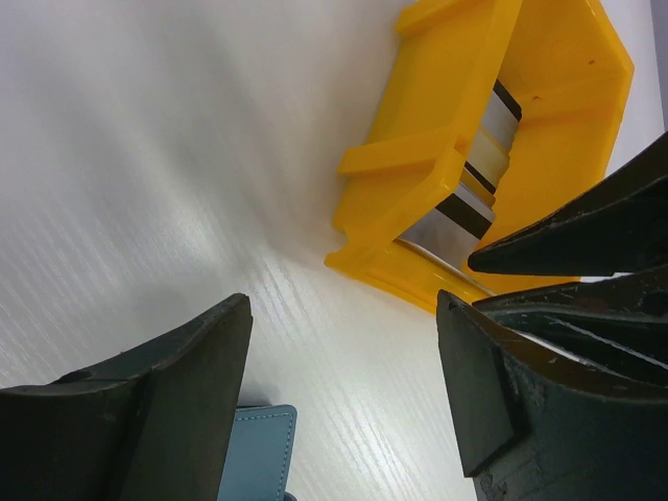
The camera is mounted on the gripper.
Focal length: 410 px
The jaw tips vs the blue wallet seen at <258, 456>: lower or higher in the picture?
Higher.
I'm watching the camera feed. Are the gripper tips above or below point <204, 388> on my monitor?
Above.
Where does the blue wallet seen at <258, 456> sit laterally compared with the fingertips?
3.6 centimeters left.
